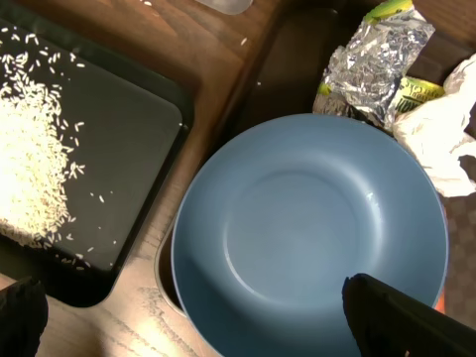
If the gripper pulled the white tissue sideways toward itself, which way would the white tissue slide, right or left, from the camera's view? Answer in JSON.

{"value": "left"}

If you were aiming the camera, would you swing it right or left to put the white tissue dead centre? Answer in JSON.

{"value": "right"}

If the round dark blue plate at (x=310, y=209) were shoved to the right across the picture, would it head toward the edge or the middle? Answer in JSON.

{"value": "the edge"}

Bucketing x into two bins where bin 0 is the right half, which does the part of the round dark blue plate at (x=310, y=209) fall in, column 1 or column 0? Answer in JSON.

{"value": "column 0"}

